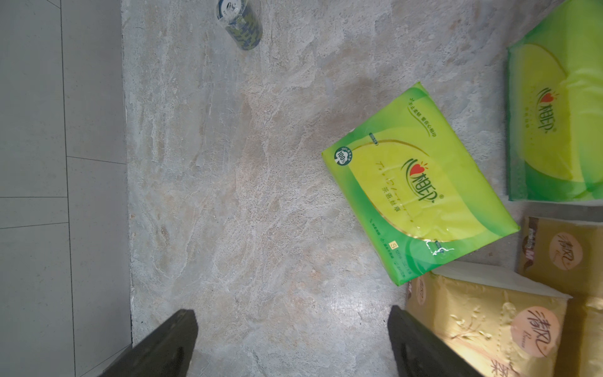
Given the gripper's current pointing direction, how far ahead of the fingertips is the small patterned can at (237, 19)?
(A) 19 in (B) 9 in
(B) 9 in
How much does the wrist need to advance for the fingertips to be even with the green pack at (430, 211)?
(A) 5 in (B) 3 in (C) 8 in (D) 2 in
(B) 3 in
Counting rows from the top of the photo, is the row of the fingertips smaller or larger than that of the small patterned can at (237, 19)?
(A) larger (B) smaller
(A) larger
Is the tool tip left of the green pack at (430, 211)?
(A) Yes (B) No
(A) Yes
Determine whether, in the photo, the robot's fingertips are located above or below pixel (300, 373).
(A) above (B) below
(A) above
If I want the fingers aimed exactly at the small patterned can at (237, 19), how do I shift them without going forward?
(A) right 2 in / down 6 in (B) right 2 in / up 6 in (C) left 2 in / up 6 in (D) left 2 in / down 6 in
(C) left 2 in / up 6 in
